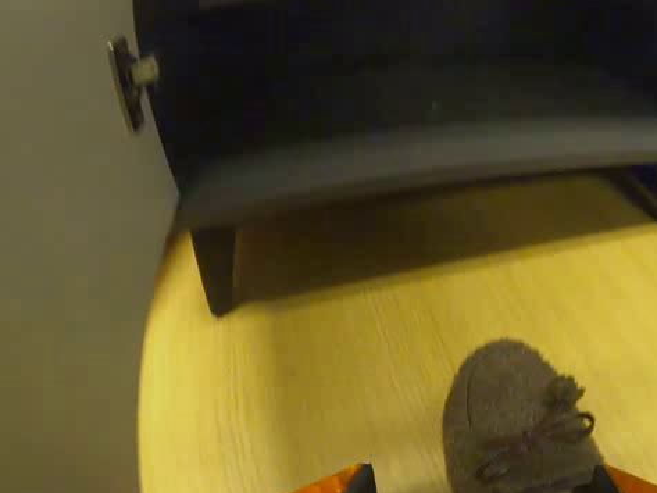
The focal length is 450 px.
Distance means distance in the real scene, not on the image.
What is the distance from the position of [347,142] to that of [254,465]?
0.272 meters

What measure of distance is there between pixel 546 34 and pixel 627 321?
0.480m

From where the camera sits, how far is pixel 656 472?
192 millimetres

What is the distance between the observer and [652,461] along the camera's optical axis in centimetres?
19.9

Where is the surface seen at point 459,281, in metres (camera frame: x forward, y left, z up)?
(0.361, -0.109, -0.033)

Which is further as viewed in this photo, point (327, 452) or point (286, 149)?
point (286, 149)

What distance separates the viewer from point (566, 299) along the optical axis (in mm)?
325

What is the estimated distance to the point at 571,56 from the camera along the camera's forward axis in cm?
52.4

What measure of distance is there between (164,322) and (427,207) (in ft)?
0.935

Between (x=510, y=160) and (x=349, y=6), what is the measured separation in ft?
1.173

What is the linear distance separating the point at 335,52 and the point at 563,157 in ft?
1.162

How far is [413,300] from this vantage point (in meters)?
0.351

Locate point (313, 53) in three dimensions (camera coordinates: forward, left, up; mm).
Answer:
(525, 39, 277)

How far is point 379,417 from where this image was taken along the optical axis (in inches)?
10.75

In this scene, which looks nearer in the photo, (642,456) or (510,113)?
(642,456)

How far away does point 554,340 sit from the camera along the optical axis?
0.295 metres

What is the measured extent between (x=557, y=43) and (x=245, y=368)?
0.611 meters

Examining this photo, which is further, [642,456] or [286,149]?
[286,149]

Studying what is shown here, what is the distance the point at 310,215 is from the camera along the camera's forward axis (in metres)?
0.464

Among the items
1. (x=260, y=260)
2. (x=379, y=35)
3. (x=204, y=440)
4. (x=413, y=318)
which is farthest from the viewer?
(x=379, y=35)

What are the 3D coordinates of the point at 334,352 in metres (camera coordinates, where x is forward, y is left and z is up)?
(0.323, -0.002, -0.087)

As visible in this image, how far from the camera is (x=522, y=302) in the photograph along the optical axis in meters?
0.331

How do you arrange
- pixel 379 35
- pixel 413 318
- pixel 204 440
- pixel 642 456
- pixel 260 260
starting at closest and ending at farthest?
pixel 642 456 < pixel 204 440 < pixel 413 318 < pixel 260 260 < pixel 379 35
